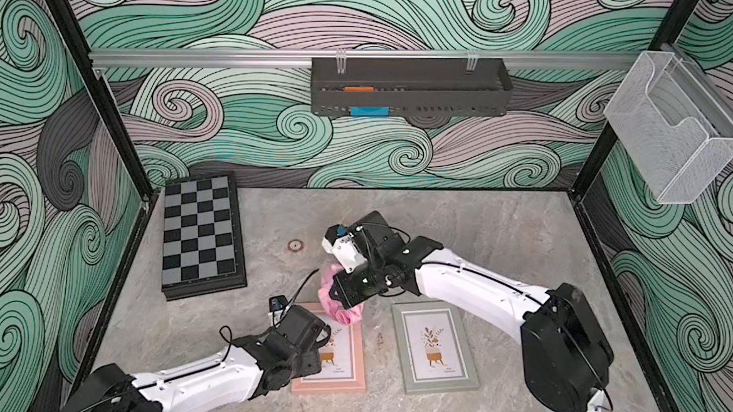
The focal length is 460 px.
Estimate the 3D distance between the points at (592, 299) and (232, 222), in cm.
85.5
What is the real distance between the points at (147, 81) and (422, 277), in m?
0.786
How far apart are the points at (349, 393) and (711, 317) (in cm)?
68.6
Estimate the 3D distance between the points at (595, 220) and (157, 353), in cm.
113.4
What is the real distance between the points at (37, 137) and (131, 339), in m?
0.435
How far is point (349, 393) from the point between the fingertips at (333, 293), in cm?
19.4
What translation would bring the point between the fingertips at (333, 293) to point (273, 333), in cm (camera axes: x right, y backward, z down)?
-8.9, 19.8, 3.3
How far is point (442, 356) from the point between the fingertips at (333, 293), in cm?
25.7
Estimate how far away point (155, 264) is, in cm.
108.3
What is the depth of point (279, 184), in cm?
124.8
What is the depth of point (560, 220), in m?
1.184
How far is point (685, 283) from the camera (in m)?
0.903
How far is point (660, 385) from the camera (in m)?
0.941
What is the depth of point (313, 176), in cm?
125.0
